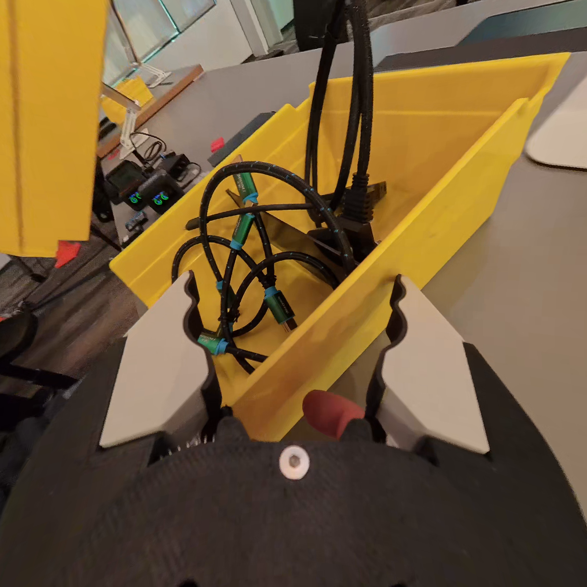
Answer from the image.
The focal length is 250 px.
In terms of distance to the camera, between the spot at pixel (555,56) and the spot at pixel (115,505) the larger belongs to the spot at pixel (555,56).
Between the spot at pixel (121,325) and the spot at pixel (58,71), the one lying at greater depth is the spot at pixel (121,325).
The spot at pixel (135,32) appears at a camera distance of 344 centimeters.
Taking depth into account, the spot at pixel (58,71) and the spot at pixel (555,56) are 32 centimeters apart.
